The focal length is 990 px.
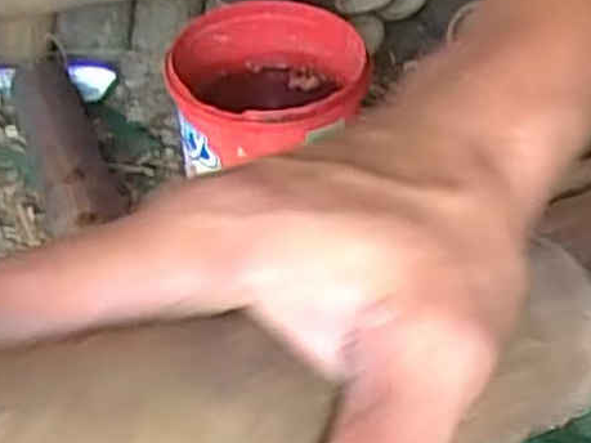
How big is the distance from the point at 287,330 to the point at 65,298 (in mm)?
45

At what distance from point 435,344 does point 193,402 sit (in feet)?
0.161

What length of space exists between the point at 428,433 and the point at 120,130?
28.85 inches

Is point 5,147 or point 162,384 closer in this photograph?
point 162,384

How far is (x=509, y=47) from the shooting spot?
245 millimetres

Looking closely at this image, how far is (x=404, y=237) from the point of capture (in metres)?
0.206

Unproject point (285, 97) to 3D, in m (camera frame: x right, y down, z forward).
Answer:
(-0.008, -0.097, 0.782)

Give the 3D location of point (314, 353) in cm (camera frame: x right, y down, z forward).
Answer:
(0.4, 2.7, 20.3)

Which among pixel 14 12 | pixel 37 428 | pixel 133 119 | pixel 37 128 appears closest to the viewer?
pixel 37 428

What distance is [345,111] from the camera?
2.230ft

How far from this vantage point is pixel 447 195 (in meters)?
0.215

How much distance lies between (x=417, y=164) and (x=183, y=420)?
8.1cm

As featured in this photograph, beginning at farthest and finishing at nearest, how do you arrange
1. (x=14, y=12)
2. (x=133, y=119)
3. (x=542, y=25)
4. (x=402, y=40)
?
(x=402, y=40) > (x=133, y=119) > (x=14, y=12) > (x=542, y=25)

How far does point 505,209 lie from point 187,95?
1.545ft

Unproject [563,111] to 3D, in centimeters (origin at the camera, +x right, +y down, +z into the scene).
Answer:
(6.4, -2.6, 23.7)

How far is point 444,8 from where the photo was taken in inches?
38.78

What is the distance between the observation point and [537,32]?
24.7 cm

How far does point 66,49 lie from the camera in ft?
2.958

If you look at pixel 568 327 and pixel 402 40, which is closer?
pixel 568 327

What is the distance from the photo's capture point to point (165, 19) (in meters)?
0.943

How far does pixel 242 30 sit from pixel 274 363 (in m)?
0.583

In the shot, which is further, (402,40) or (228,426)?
(402,40)

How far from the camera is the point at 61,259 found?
19.1 centimetres
